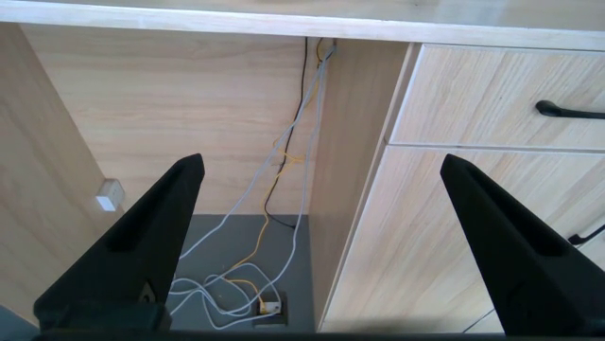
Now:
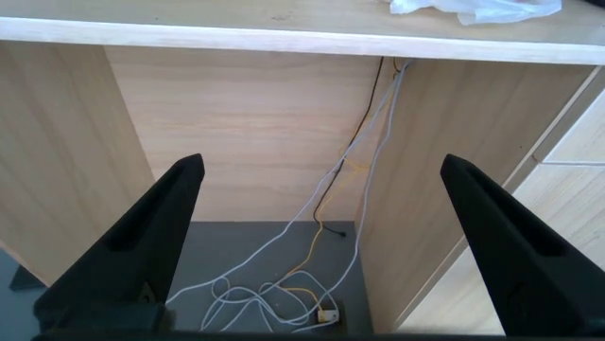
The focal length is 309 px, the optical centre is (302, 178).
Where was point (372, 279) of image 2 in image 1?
[314, 272]
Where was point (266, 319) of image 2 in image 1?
[207, 310]
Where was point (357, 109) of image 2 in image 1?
[290, 100]
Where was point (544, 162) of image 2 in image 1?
[391, 143]
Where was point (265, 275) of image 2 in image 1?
[211, 266]
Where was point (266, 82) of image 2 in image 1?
[194, 73]
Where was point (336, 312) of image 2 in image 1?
[278, 303]
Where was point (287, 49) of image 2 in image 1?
[69, 25]
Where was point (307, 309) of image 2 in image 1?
[249, 300]
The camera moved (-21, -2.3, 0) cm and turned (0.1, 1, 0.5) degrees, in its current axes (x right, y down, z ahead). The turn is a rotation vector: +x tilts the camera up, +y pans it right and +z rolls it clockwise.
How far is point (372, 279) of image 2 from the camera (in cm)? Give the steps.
Match in image 1: (314, 272)
Lens distortion: small
Without the rotation = (314, 272) rotated by (-0.1, -1, -0.5) degrees = (309, 272)
Shift in x = 309 - 372 = -63 px
Pixels from centre = 309 - 302 = 7 px
Depth = (focal length * move right - pixels from centre * move ahead) / shift = (309 * (-21) - 7 * 0) / (-63) = (-6489 - 0) / (-63) = -6489 / (-63) = 103.0 cm
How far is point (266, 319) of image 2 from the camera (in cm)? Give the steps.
Match in image 1: (207, 310)
Lens distortion: small
Without the rotation = (207, 310) rotated by (-0.1, -1, -0.5) degrees = (202, 312)
Shift in x = 202 - 266 = -64 px
Pixels from centre = 202 - 302 = -100 px
Depth = (focal length * move right - pixels from centre * move ahead) / shift = (309 * (-21) - (-100) * 0) / (-64) = (-6489 - 0) / (-64) = -6489 / (-64) = 101.4 cm
